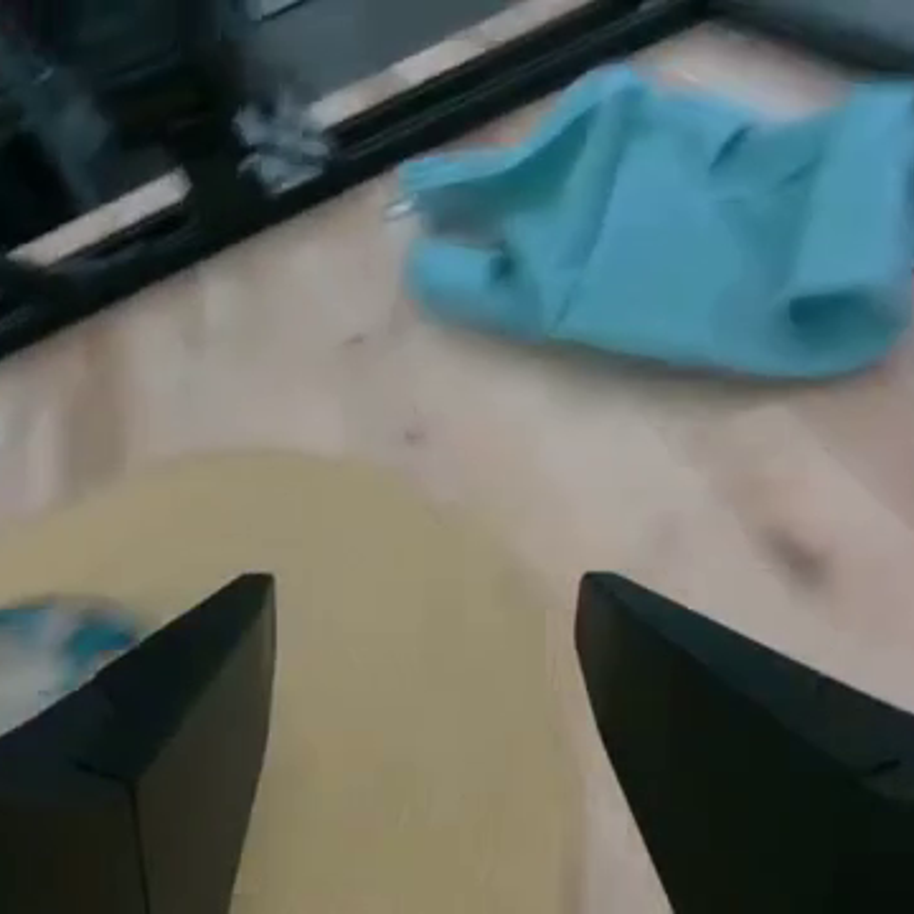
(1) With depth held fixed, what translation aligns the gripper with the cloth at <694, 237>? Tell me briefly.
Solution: That's 14.2 centimetres right and 2.2 centimetres up.
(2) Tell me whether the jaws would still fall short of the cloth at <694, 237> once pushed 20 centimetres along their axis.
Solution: Yes.
